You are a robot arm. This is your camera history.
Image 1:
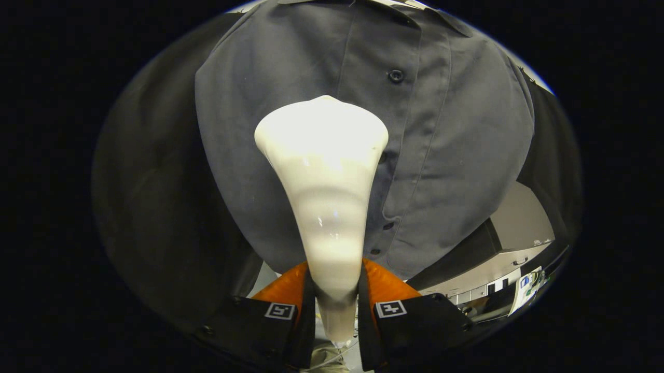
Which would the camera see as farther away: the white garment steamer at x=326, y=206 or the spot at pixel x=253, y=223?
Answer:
spot at pixel x=253, y=223
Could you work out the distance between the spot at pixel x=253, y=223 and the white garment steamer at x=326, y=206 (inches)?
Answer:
6.9
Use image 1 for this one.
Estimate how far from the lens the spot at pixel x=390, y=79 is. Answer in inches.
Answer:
4.5
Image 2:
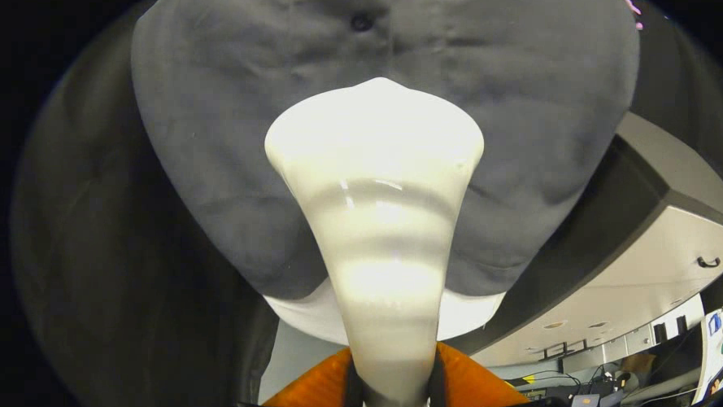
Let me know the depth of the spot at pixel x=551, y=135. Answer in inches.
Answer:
6.8
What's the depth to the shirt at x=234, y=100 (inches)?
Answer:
7.5
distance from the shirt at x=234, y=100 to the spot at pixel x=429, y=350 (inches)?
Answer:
9.8
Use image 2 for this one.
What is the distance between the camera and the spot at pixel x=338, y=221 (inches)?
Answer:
4.3
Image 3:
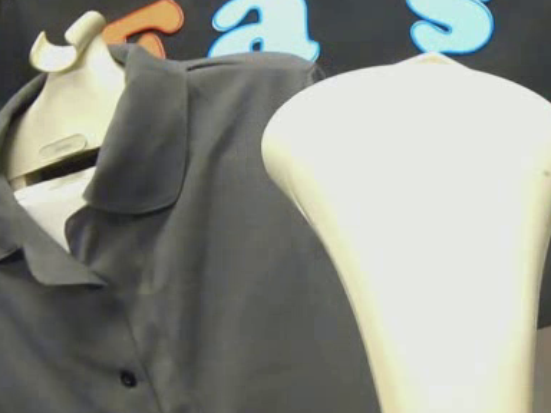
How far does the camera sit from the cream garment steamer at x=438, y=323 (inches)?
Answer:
3.8
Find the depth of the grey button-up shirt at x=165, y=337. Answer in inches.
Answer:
13.4
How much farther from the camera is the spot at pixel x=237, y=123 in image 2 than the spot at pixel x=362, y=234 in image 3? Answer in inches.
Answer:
3.6
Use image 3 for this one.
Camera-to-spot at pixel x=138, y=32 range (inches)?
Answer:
35.9
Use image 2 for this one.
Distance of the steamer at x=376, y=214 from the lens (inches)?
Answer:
4.2
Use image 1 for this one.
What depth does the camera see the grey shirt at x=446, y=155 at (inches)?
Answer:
6.1
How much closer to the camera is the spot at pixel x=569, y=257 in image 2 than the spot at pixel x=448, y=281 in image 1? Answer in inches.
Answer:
1.6
